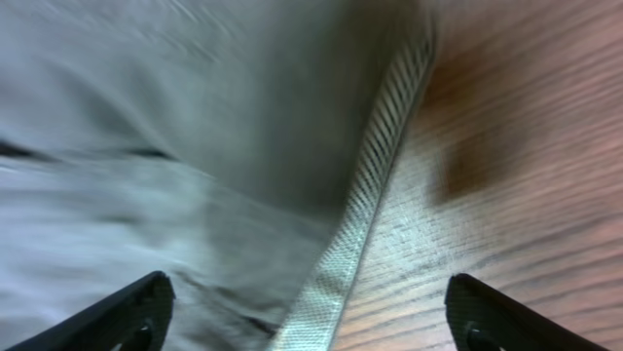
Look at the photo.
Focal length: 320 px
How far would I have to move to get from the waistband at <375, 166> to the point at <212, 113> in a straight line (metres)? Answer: ~0.062 metres
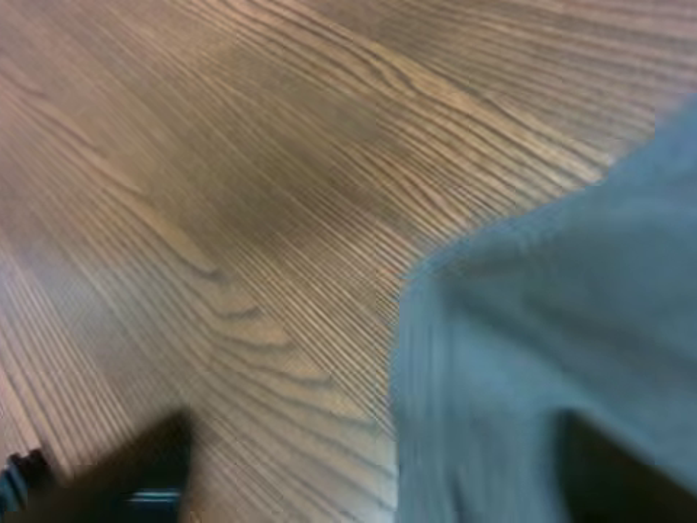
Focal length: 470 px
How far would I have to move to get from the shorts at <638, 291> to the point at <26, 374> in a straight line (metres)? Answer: ~0.421 metres
